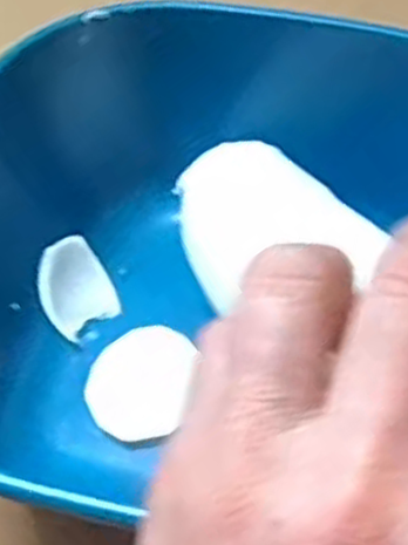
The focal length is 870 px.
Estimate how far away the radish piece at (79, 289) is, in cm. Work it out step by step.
Endpoints: (60, 239), (108, 319)
Real size ≈ 3.8 cm
Size in the image = √((108 − 60)² + (319 − 239)²) = 93 px
Depth = focal length × real size ÷ size in the image = 870 × 3.8 ÷ 93 = 35.5 cm
